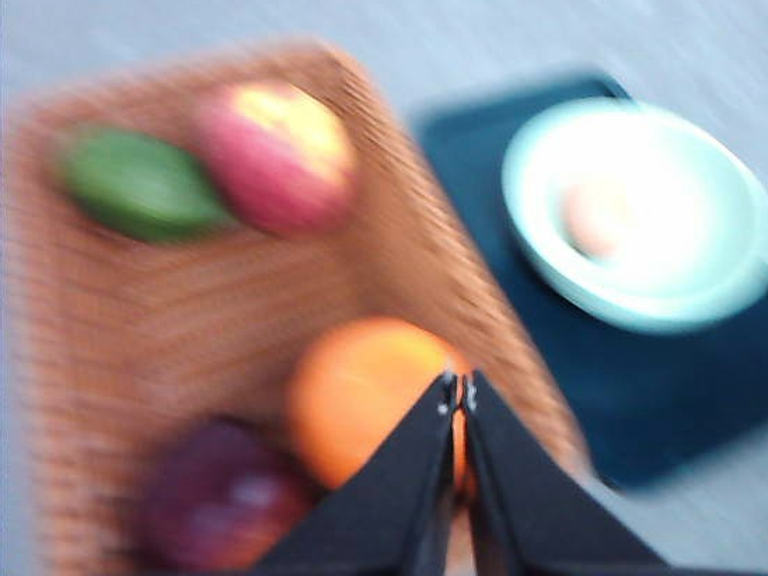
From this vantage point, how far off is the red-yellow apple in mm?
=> Roughly 319 mm.
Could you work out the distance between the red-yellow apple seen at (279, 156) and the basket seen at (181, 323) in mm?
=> I get 103 mm.
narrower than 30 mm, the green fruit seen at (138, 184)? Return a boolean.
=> False
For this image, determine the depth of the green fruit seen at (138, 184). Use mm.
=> 322 mm or so.
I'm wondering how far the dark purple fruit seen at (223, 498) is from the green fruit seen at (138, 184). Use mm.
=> approx 170 mm
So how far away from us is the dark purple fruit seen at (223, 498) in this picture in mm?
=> 233 mm from the camera.
